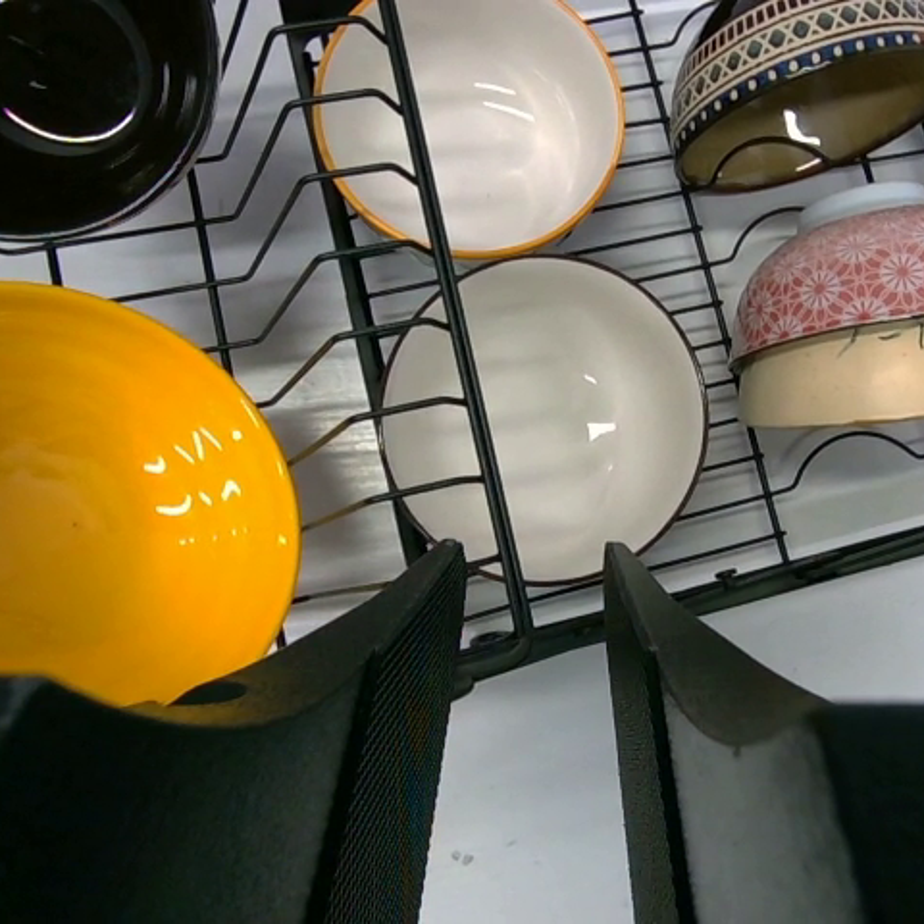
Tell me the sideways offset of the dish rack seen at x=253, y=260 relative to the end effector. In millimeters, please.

left: 135 mm

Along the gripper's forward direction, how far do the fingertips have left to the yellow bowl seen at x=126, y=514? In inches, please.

roughly 2 in

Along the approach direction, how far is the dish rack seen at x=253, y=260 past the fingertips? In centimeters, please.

roughly 20 cm

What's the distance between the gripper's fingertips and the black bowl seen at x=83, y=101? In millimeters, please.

roughly 224 mm

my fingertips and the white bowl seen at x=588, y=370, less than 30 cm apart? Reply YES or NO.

YES

